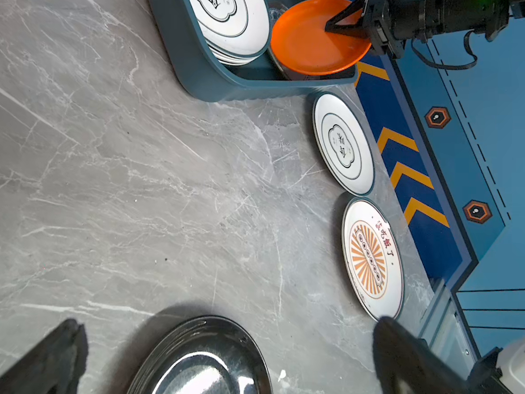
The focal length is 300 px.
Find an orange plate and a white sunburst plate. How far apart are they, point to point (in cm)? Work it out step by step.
Orange plate: pixel (316, 52), depth ~ 44.8 cm
White sunburst plate: pixel (372, 259), depth ~ 49.2 cm
Offset across the image ~ 32.0 cm
Depth offset = 49.2 - 44.8 = 4.4 cm
Distance = sqrt(offset across the image**2 + depth offset**2) = sqrt(32.0**2 + 4.4**2) = 32.3 cm
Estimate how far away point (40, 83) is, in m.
0.24
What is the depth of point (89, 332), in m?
0.21
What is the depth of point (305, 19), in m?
0.46
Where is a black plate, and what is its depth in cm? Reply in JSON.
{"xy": [199, 391], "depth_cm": 25.2}
